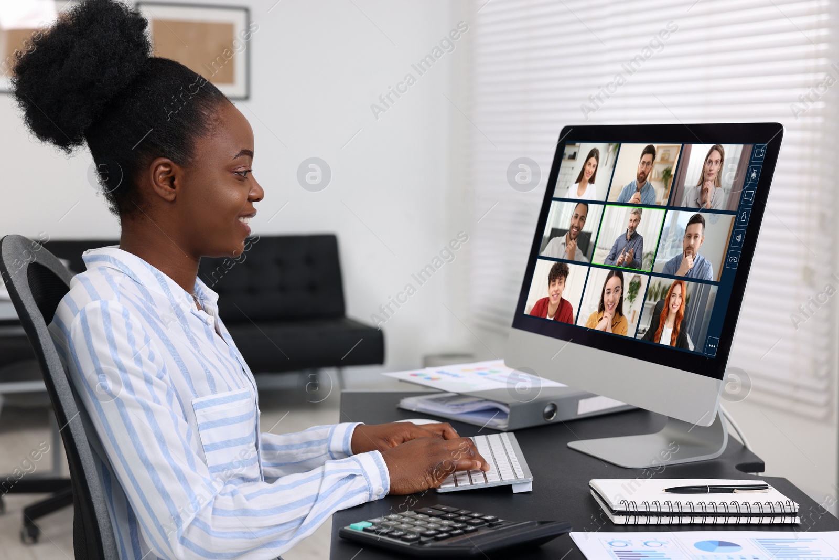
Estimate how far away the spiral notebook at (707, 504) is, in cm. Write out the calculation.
Edges: (597, 501), (794, 501)
Actual size across the line of sight ≈ 24.3 cm
Size in the image = 794 - 597 = 197 px
Focal length ≈ 750 px
Distance from the camera = focal length · actual size / size in the image = 750 · 24.3 / 197 = 92.5 cm
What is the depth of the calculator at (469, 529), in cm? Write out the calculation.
Edges: (339, 532), (569, 532)
Actual size across the line of sight ≈ 25.7 cm
Size in the image = 569 - 339 = 230 px
Distance from the camera = focal length · actual size / size in the image = 750 · 25.7 / 230 = 83.8 cm
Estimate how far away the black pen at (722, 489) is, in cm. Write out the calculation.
Edges: (664, 490), (768, 487)
Actual size across the line of sight ≈ 13.4 cm
Size in the image = √((768 - 664)² + (490 - 487)²) = 104 px
Distance from the camera = focal length · actual size / size in the image = 750 · 13.4 / 104 = 96.6 cm
